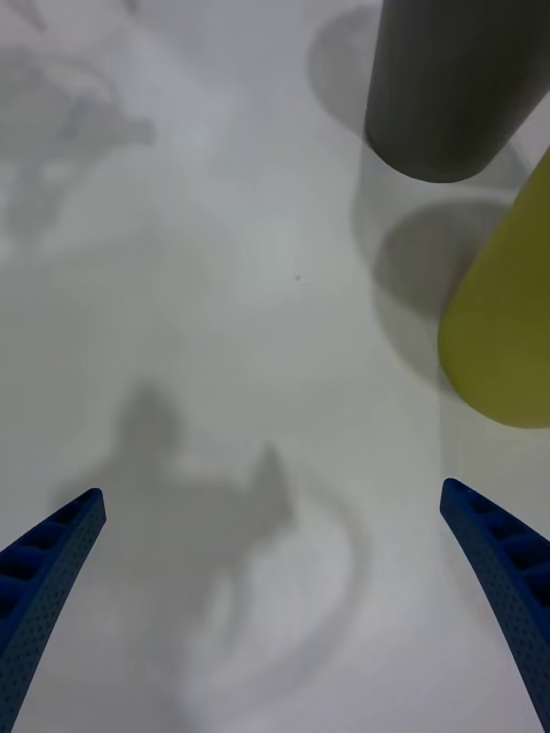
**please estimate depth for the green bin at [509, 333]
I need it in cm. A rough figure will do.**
approx. 31 cm

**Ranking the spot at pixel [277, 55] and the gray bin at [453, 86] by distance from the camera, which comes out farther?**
the spot at pixel [277, 55]

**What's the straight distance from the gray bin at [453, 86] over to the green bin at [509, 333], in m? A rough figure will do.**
approx. 0.23 m

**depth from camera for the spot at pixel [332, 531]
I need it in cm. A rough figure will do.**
approx. 37 cm

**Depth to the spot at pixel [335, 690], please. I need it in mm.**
approx. 339 mm

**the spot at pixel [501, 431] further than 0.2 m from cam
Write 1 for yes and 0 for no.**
1

